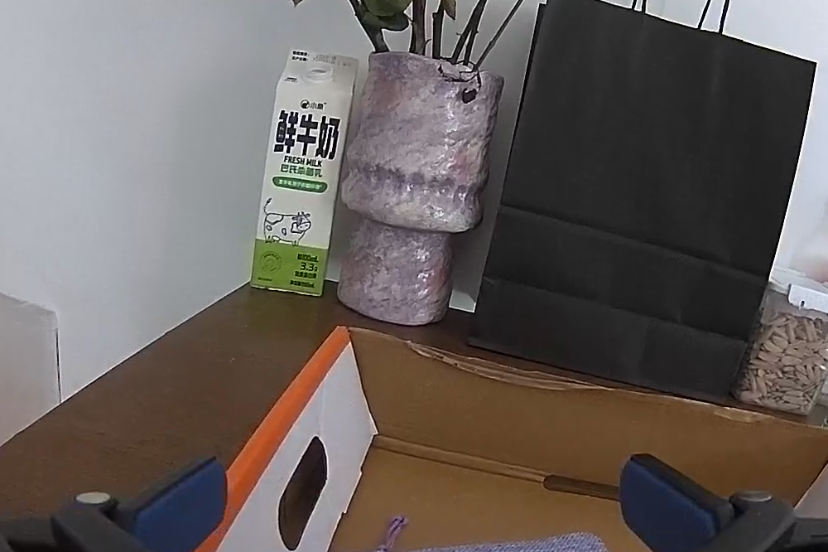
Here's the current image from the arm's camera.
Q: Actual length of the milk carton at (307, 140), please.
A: I make the milk carton at (307, 140) about 22.9 cm.
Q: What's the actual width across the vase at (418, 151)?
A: My estimate is 12.7 cm.
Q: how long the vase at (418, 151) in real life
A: 23.7 cm, roughly.
